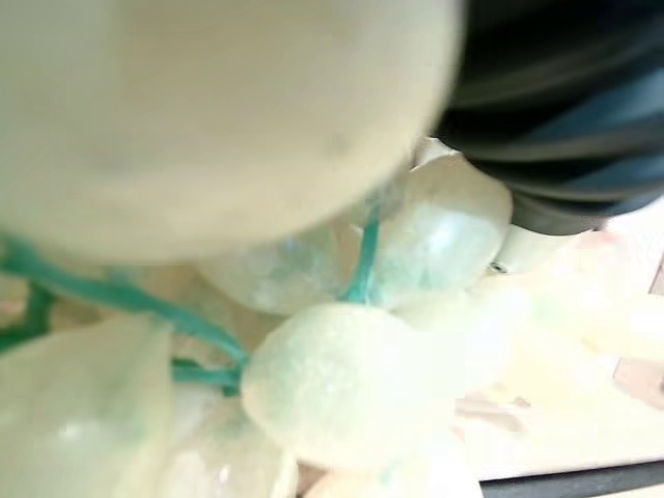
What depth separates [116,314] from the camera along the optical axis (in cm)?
6.7

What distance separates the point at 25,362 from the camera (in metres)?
0.068

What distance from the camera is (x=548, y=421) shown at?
3.75 inches

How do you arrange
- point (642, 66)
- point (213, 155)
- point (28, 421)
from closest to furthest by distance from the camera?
point (642, 66)
point (28, 421)
point (213, 155)

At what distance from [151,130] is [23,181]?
3.0 cm

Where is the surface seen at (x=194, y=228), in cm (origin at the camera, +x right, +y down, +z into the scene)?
(-3.8, -1.0, 8.5)

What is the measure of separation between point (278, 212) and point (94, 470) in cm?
6.9

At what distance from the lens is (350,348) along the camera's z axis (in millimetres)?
87

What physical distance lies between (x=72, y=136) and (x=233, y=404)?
68 millimetres

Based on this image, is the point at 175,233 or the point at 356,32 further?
the point at 175,233

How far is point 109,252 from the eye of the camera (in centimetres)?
8.3

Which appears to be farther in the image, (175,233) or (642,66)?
(175,233)

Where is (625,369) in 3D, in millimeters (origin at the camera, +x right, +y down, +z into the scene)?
(70, 25, 79)

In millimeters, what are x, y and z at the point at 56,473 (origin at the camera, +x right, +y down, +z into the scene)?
(-53, 39, 60)

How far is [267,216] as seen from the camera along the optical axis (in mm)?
89

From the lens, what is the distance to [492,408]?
11.1 cm

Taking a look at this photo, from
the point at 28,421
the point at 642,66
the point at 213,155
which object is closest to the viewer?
the point at 642,66

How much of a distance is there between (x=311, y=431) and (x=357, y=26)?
80mm

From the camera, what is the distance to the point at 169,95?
6.5cm

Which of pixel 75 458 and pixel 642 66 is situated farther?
pixel 75 458

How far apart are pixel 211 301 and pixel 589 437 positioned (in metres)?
0.151

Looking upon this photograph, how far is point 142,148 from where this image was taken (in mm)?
76

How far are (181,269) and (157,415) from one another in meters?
0.036
